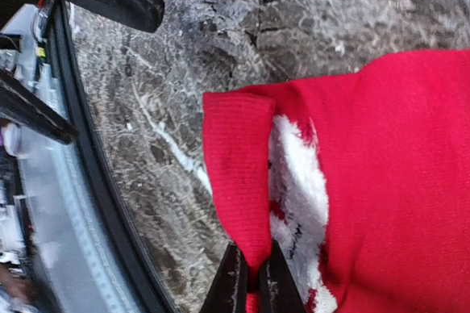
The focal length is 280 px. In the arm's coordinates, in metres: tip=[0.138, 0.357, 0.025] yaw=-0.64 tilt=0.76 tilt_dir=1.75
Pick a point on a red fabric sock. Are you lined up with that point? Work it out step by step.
Red fabric sock: pixel (384, 197)
Where the gripper would land if lowered vertically: (281, 238)
Gap right in the picture ≈ 0.035 m
Gap up in the picture ≈ 0.021 m
Picture right, in the arm's axes = (cos(yaw), sin(yaw)) = (cos(-0.64), sin(-0.64)) = (0.802, -0.597)
Picture up, in the arm's axes = (-sin(yaw), cos(yaw)) = (0.597, 0.802)
Move = gap right × picture right + gap up × picture up = 0.035 × (0.802, -0.597) + 0.021 × (0.597, 0.802) = (0.041, -0.004) m
Goal = tip + move = (0.138, 0.357) + (0.041, -0.004) = (0.179, 0.353) m
Length of the move = √(0.041² + (-0.004)²) = 0.041 m
Lined up (within 0.02 m)? 0.041 ≥ 0.02, so no
